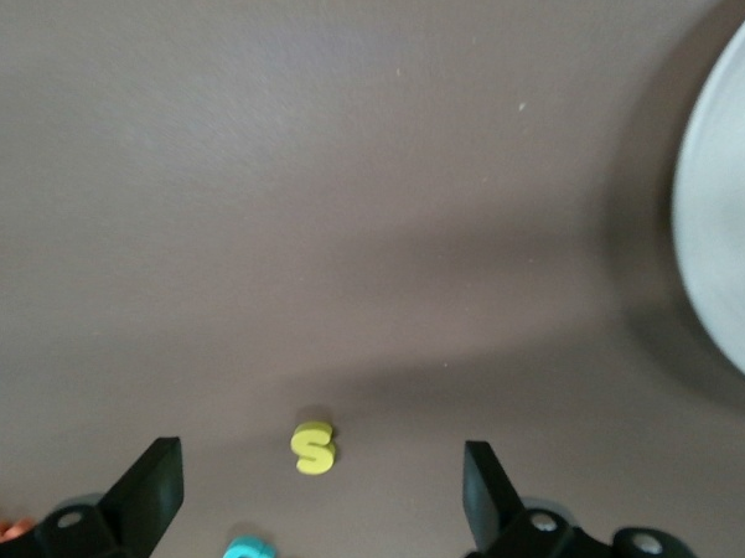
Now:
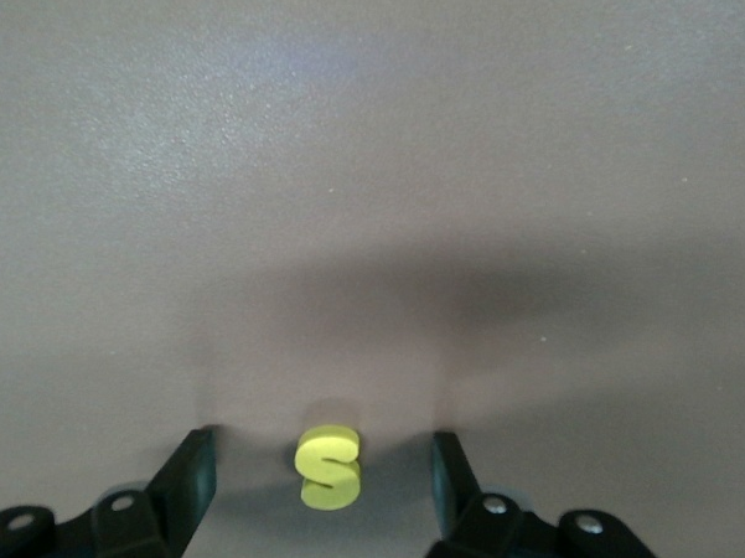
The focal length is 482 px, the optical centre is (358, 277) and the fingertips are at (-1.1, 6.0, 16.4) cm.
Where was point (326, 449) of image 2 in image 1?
[310, 437]
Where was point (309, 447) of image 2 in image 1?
[300, 435]
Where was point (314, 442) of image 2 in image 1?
[302, 432]
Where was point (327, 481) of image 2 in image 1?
[312, 456]
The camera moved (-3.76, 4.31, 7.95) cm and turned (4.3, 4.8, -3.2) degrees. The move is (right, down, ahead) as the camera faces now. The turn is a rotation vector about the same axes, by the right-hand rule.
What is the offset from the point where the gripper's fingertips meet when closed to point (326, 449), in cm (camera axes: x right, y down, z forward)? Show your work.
In image 1: (310, 437)
Lens distortion: small
With the camera's turn undone = (310, 437) rotated by (-4.3, -4.8, 3.2) degrees = (256, 476)
Disparity in x = 256 − 326 = -70 px
Pixels from centre = 256 − 358 = -102 px
Depth = (focal length × move right − pixels from centre × move ahead) / disparity = (482 × (-3.76) − (-102) × 7.95) / (-70) = (-1812.32 − (-810.9)) / (-70) = -1001.42 / (-70) = 14.3 cm
Right of the camera = (x − centre x) × depth / focal length = (326 − 358) × 14.3 / 482 = -0.9 cm
Down from the camera = (y − centre y) × depth / focal length = (449 − 277) × 14.3 / 482 = 5.1 cm
Offset = (right, down, depth) − fingertips = (-0.9, 5.1, 14.3) − (-1.1, 6.0, 16.4) = (0.2, -0.9, -2.1) cm
Between the fingers? maybe
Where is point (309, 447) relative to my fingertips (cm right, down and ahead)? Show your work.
In image 1: (300, 435)
Lens distortion: small
With the camera's turn undone = (300, 435) rotated by (-4.3, -4.8, 3.2) degrees = (246, 474)
Disparity in x = 246 − 309 = -63 px
Pixels from centre = 246 − 358 = -112 px
Depth = (focal length × move right − pixels from centre × move ahead) / disparity = (482 × (-3.76) − (-112) × 7.95) / (-63) = (-1812.32 − (-890.4)) / (-63) = -921.92 / (-63) = 14.6 cm
Right of the camera = (x − centre x) × depth / focal length = (309 − 358) × 14.6 / 482 = -1.5 cm
Down from the camera = (y − centre y) × depth / focal length = (447 − 277) × 14.6 / 482 = 5.1 cm
Offset = (right, down, depth) − fingertips = (-1.5, 5.1, 14.6) − (-1.1, 6.0, 16.4) = (-0.4, -0.9, -1.8) cm
Between the fingers? maybe
